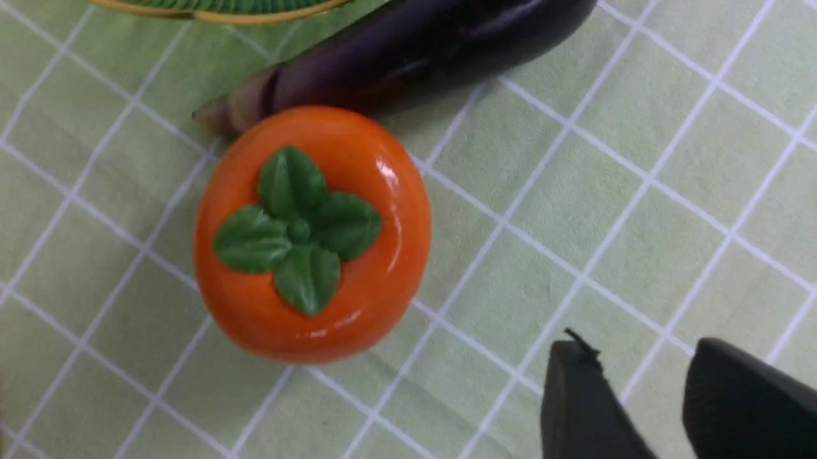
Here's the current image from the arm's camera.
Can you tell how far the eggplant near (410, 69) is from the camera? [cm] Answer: 20.6
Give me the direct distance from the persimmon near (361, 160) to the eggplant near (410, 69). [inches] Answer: 1.9
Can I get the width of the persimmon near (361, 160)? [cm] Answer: 7.4
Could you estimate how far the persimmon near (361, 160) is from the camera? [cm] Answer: 17.8
